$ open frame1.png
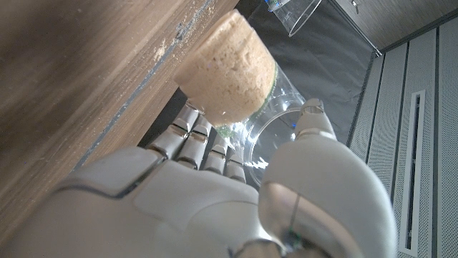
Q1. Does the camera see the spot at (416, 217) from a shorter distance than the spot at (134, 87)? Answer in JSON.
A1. {"value": false}

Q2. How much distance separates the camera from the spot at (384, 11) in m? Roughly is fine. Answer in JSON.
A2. {"value_m": 1.65}

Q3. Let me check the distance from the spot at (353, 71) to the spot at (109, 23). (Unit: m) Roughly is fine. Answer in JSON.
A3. {"value_m": 1.20}

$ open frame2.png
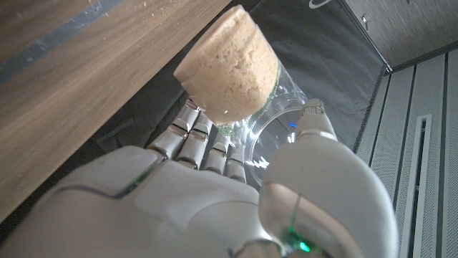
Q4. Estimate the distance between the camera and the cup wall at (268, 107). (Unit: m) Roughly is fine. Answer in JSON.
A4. {"value_m": 0.11}

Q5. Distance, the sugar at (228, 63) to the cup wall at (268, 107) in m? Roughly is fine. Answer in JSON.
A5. {"value_m": 0.04}

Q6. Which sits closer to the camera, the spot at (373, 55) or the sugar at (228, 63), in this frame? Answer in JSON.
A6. {"value": "sugar at (228, 63)"}

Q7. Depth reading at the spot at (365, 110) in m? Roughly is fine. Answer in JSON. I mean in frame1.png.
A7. {"value_m": 1.72}

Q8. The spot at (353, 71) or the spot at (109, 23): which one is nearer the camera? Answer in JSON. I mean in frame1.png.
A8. {"value": "spot at (109, 23)"}

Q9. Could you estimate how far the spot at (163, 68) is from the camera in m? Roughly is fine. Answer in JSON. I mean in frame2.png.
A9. {"value_m": 0.46}

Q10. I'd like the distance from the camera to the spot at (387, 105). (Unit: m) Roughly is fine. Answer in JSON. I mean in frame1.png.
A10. {"value_m": 1.57}

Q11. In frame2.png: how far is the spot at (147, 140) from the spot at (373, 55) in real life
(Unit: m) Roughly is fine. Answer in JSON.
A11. {"value_m": 1.28}

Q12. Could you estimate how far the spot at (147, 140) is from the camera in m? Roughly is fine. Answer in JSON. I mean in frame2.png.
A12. {"value_m": 0.44}

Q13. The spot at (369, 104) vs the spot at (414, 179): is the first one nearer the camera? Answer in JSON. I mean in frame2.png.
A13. {"value": true}

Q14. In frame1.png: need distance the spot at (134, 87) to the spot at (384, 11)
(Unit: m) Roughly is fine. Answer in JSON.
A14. {"value_m": 2.49}

